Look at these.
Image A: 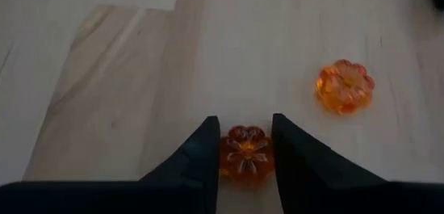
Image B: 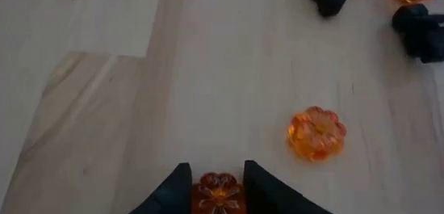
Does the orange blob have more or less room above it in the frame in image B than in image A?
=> more
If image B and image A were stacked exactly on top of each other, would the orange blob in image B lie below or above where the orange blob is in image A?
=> below
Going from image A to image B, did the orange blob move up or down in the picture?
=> down
